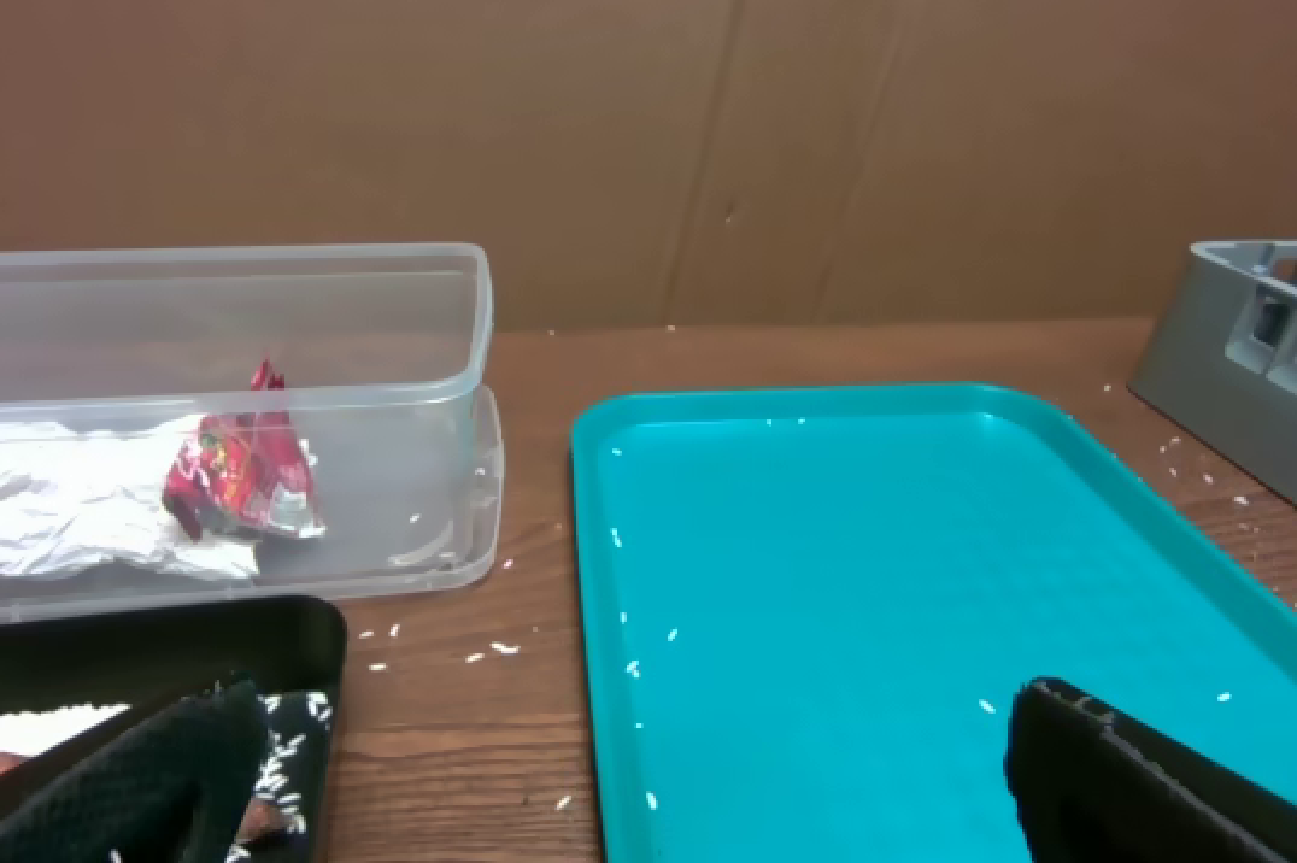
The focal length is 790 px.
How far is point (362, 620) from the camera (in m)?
0.34
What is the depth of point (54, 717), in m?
0.28
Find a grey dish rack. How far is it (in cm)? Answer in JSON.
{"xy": [1288, 396], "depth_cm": 43.6}
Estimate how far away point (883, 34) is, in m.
0.59
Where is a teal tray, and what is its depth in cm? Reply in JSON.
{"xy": [873, 550], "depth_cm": 38.6}
